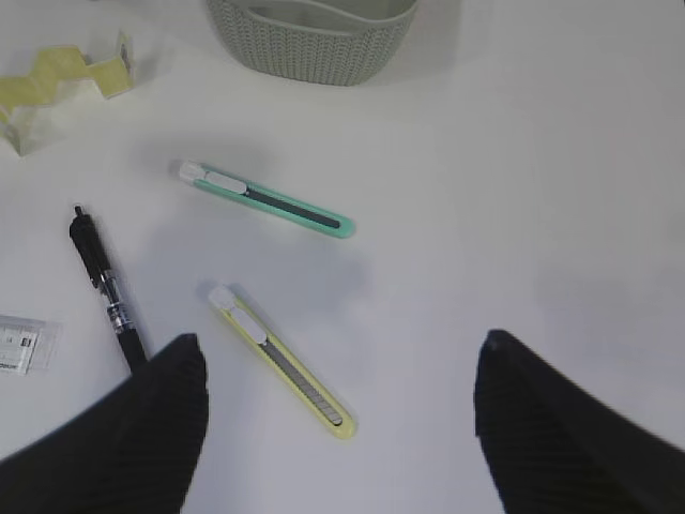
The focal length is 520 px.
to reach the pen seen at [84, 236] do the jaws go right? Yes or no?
no
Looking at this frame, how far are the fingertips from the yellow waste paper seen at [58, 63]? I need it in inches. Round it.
14 inches
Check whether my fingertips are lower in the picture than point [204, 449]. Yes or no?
no
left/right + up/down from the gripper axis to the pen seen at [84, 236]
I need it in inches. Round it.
6 inches to the left and 3 inches down
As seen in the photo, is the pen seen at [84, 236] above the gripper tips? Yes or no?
yes
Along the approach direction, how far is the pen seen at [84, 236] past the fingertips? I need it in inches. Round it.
9 inches
